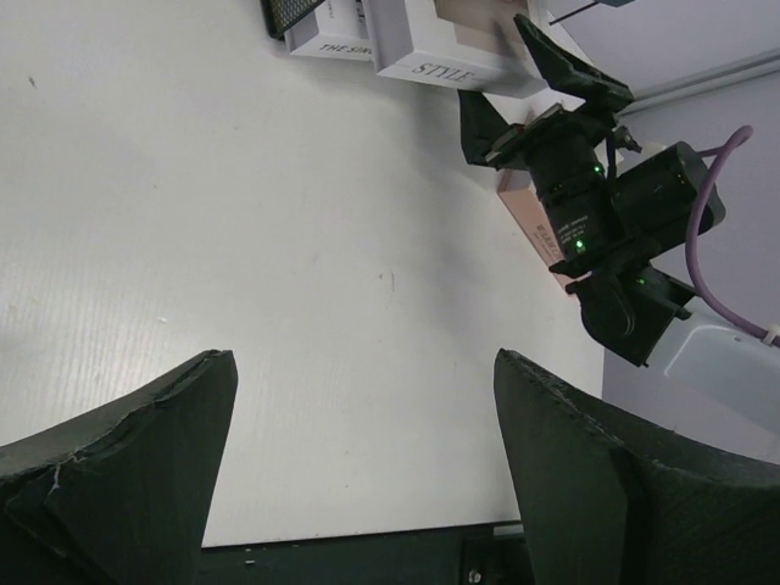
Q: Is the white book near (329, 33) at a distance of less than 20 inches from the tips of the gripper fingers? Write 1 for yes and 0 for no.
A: 1
